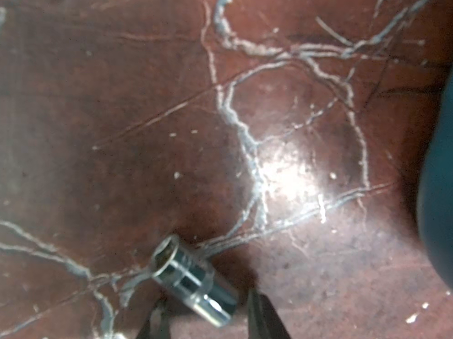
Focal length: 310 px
(1) How much length does the socket at 192,285 have?
Solution: I make the socket at 192,285 about 0.031 m.
